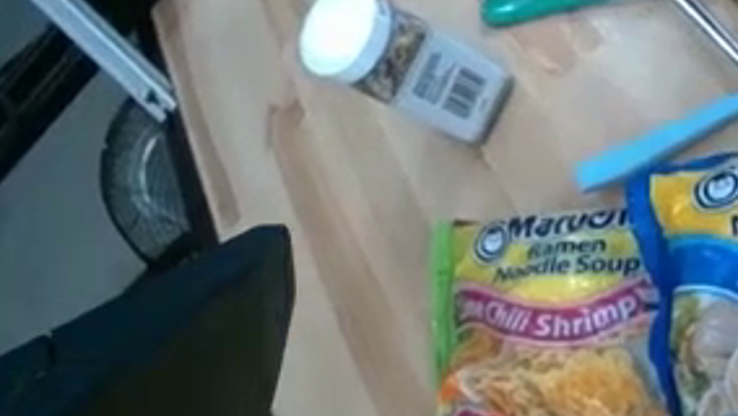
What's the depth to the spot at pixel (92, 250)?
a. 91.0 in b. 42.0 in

a. 91.0 in

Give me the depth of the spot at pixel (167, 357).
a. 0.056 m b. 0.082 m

b. 0.082 m

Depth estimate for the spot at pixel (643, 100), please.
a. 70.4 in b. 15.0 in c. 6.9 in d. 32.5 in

b. 15.0 in

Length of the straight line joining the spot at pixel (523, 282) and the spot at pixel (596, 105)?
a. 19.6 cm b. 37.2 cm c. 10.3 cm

c. 10.3 cm

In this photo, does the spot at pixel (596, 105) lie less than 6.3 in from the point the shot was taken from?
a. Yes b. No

b. No

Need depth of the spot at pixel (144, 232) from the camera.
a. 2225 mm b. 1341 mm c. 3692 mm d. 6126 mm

b. 1341 mm

